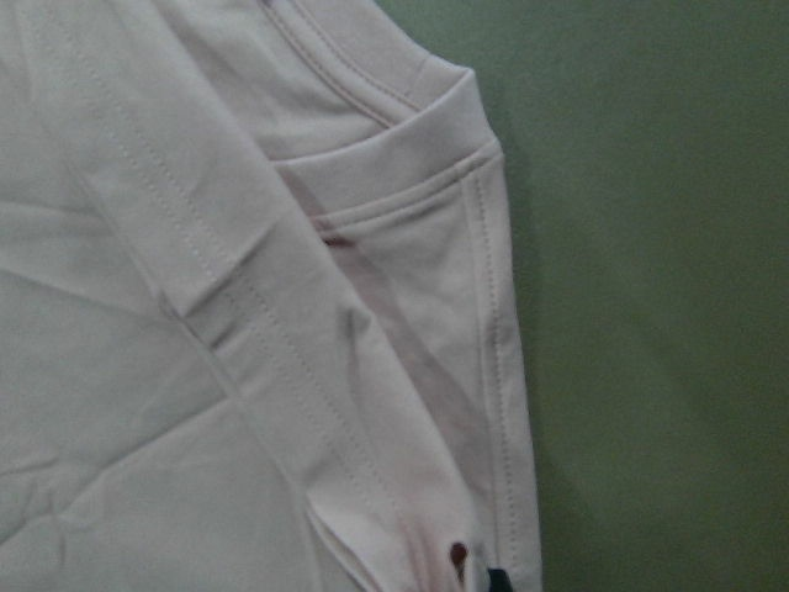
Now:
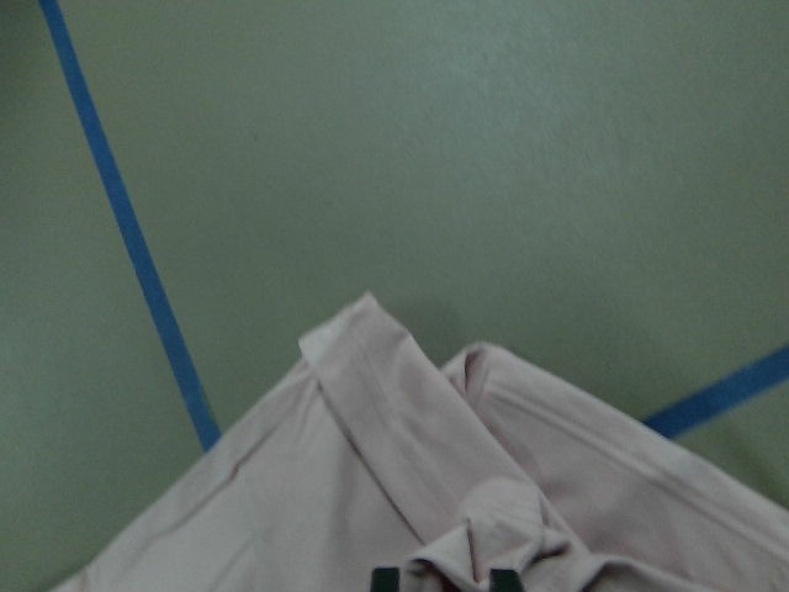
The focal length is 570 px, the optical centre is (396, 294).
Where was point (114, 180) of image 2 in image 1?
out of view
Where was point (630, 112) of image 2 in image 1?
out of view
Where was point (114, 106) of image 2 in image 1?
out of view
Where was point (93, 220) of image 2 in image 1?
out of view
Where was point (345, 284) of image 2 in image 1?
out of view
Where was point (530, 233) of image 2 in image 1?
out of view
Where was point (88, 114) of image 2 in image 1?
out of view
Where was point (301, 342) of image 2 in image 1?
out of view
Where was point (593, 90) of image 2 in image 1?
out of view
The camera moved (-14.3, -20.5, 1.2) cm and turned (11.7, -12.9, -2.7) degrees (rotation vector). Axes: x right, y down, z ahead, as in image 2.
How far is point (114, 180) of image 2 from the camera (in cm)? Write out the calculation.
Same point in image 1: out of view, so can't triangulate
Depth by eye ≈ 28.1 cm
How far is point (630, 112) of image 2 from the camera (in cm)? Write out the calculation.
Same point in image 1: out of view, so can't triangulate
Depth by eye ≈ 22.6 cm
